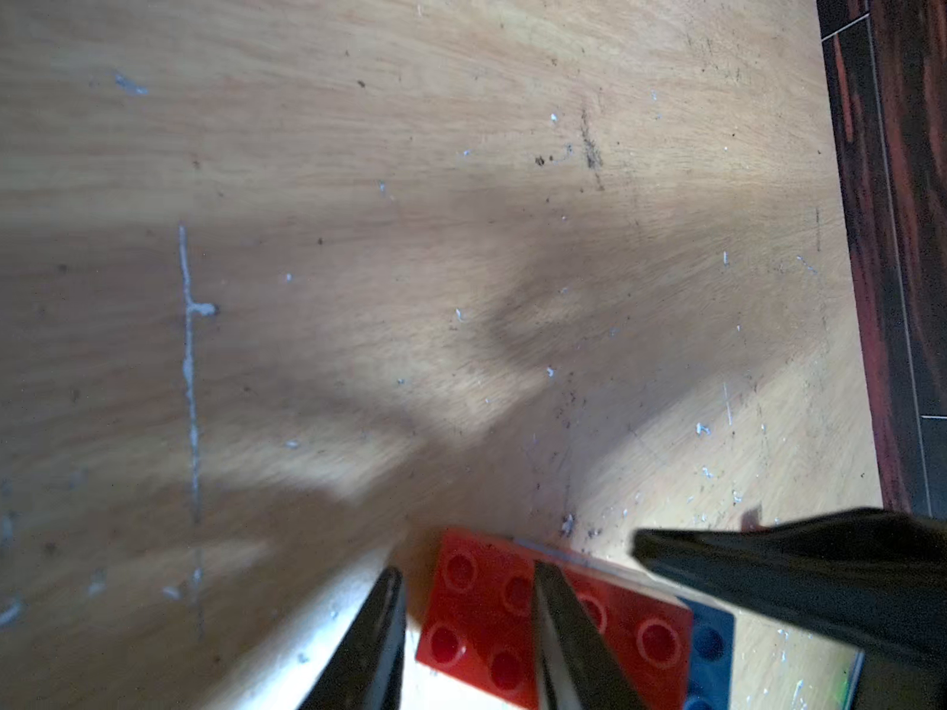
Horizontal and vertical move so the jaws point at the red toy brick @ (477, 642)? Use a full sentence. Aiming the tool tip at the red toy brick @ (477, 642) without moving forward requires 4 millimetres to the right and 19 millimetres down.
